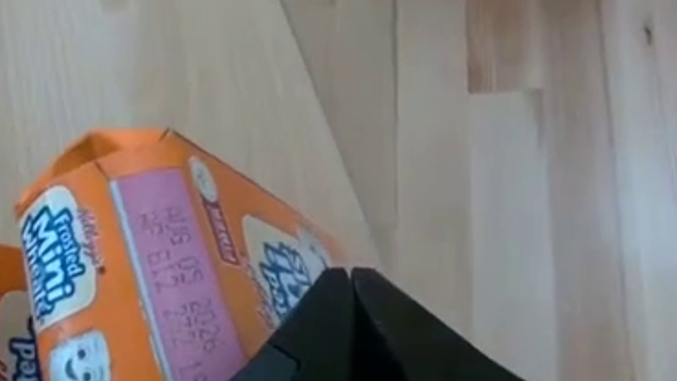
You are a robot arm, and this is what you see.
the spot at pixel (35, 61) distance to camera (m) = 0.277
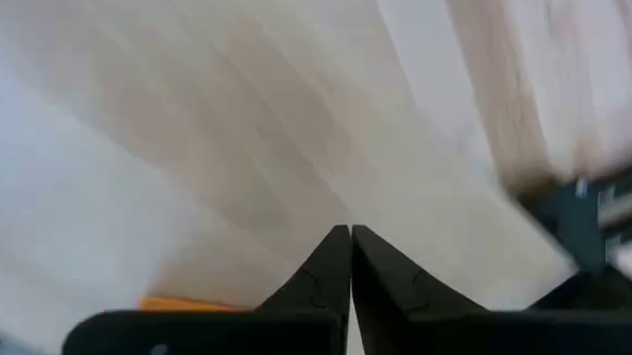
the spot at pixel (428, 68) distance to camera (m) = 0.222
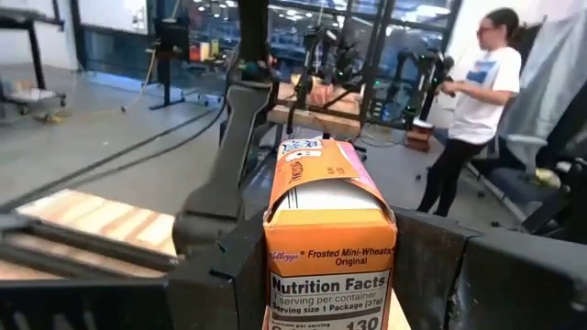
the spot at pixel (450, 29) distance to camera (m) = 3.543
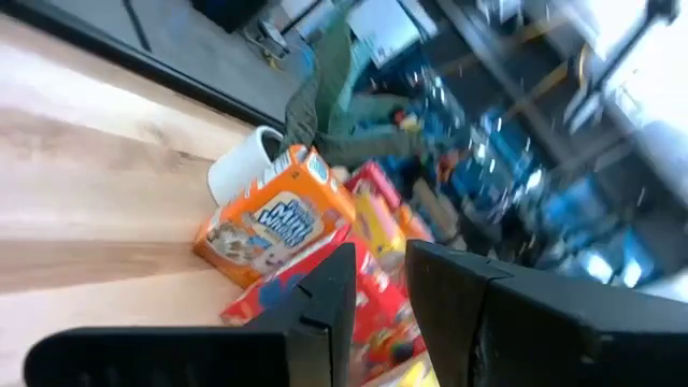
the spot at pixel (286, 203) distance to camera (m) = 0.304
